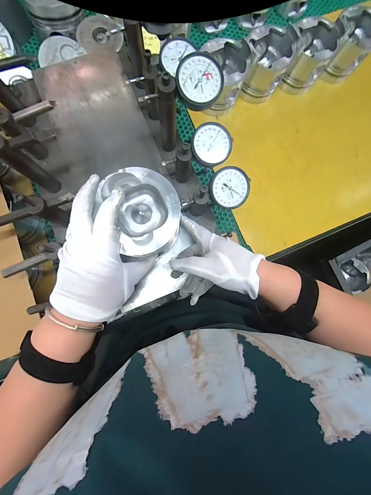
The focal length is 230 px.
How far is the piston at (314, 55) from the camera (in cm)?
50.6
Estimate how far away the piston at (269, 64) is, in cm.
49.1
